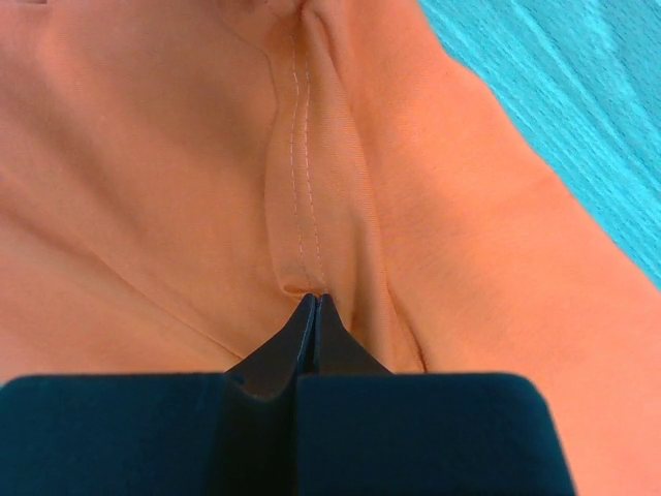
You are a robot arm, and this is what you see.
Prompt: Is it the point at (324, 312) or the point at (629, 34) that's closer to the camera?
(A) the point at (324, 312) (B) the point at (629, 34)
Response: (A)

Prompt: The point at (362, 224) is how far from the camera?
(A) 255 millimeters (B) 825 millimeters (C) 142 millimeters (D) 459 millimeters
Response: (C)

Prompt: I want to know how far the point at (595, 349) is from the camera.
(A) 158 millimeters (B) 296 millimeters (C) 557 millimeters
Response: (A)

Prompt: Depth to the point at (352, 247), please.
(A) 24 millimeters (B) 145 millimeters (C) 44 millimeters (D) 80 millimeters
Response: (B)

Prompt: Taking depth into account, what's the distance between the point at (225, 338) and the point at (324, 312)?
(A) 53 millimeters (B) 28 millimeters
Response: (A)

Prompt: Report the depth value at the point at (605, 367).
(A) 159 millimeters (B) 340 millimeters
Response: (A)

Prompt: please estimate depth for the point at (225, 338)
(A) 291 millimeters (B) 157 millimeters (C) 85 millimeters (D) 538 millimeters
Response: (B)

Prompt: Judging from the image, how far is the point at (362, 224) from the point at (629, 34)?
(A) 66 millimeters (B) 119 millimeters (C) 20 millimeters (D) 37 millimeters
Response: (B)

